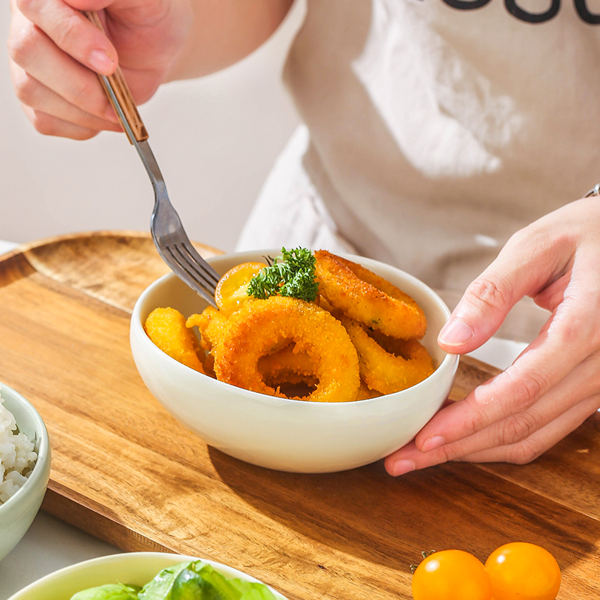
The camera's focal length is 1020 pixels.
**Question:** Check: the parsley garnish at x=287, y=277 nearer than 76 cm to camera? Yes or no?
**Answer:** Yes.

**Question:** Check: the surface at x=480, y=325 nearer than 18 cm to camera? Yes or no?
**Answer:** No.

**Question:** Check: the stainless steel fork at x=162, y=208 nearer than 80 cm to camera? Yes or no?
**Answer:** Yes.

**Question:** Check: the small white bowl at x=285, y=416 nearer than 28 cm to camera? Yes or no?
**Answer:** No.

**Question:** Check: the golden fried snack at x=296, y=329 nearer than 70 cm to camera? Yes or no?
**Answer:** Yes.

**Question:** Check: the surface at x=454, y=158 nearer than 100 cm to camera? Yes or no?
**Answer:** Yes.

